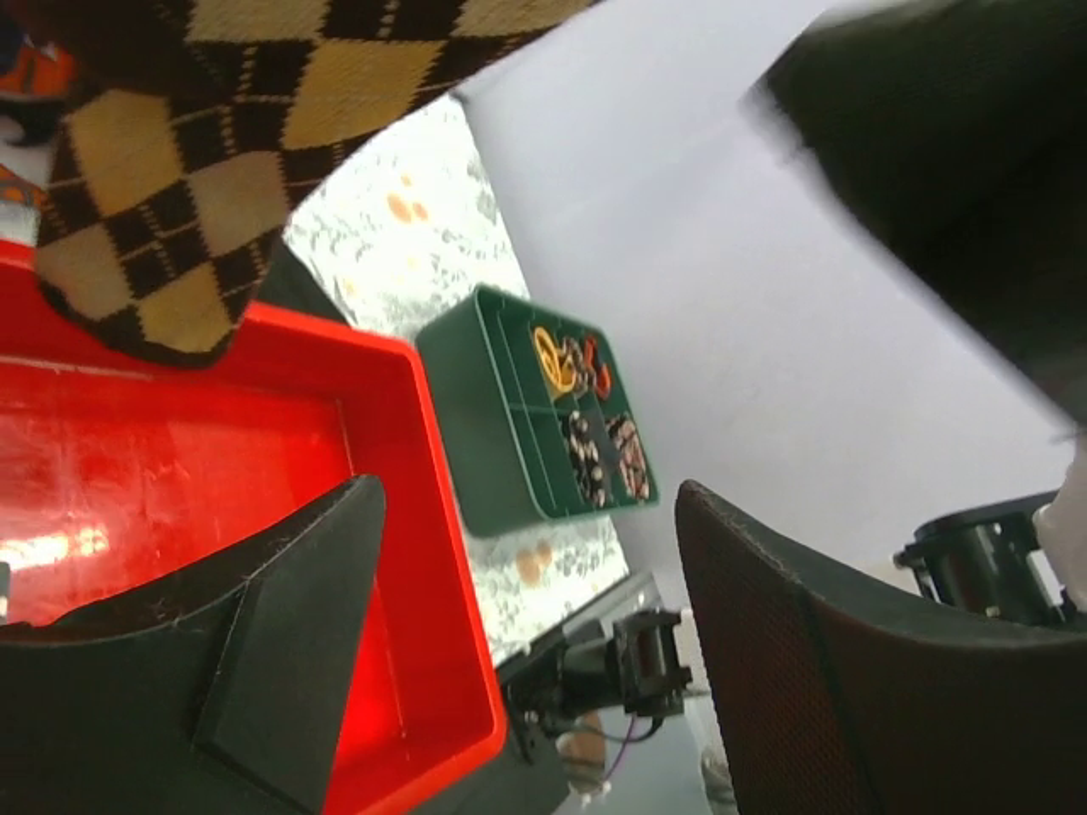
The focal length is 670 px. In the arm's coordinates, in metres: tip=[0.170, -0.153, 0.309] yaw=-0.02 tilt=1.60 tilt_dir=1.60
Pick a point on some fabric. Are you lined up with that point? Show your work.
Fabric: pixel (938, 111)
Where the gripper would land if lowered straight down: left of the picture
Offset right in the picture ~ -0.020 m, ignoring height (the point only appears right of the landing spot because of the viewpoint)
Offset up in the picture ~ 0.027 m
Picture right, in the arm's axes = (cos(yaw), sin(yaw)) = (cos(-0.02), sin(-0.02)) = (1.000, -0.020)
Picture up, in the arm's axes = (-sin(yaw), cos(yaw)) = (0.020, 1.000)
Move = offset right * picture right + offset up * picture up = -0.020 * (1.000, -0.020) + 0.027 * (0.020, 1.000) = (-0.019, 0.027) m
Goal = tip + move = (0.170, -0.153) + (-0.019, 0.027) = (0.151, -0.126) m
Distance to move = sqrt((-0.019)**2 + 0.027**2) = 0.033 m
Lined up (within 0.02 m)? 0.033 >= 0.02, so no
